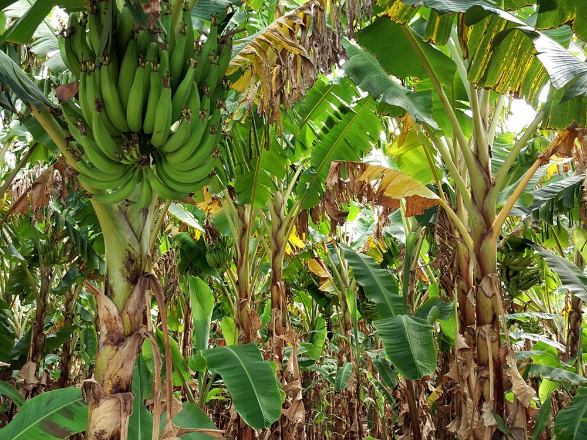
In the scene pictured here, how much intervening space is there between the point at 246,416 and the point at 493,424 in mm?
1109

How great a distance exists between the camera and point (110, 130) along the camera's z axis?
1.34m

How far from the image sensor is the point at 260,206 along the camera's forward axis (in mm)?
2990

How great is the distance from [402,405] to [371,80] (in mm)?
2699

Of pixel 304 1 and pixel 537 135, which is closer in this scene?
pixel 304 1

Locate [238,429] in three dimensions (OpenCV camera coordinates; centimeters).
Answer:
(-33, 125, 272)

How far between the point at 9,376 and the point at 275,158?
3.29m

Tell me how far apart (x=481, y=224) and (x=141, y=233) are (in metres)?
1.63

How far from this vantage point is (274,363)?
106 inches

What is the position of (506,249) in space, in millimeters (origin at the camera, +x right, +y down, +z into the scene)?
(1662, 232, 3568)

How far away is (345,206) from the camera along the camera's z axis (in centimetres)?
489

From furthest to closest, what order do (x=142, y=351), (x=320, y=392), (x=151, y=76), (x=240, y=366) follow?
1. (x=320, y=392)
2. (x=142, y=351)
3. (x=240, y=366)
4. (x=151, y=76)

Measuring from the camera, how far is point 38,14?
1.56 m

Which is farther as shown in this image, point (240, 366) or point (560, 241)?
point (560, 241)

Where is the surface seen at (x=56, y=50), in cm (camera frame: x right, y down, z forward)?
(-127, -91, 244)

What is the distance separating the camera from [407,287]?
2.92 m

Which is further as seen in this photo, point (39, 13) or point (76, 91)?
point (39, 13)

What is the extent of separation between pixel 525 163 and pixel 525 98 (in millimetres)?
1164

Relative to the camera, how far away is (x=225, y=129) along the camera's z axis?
2191 mm

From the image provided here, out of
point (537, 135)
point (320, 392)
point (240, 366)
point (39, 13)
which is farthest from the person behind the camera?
point (320, 392)

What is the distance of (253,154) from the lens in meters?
2.48

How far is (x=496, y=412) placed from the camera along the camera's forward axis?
2.11 metres

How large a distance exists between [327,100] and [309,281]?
2.88 metres
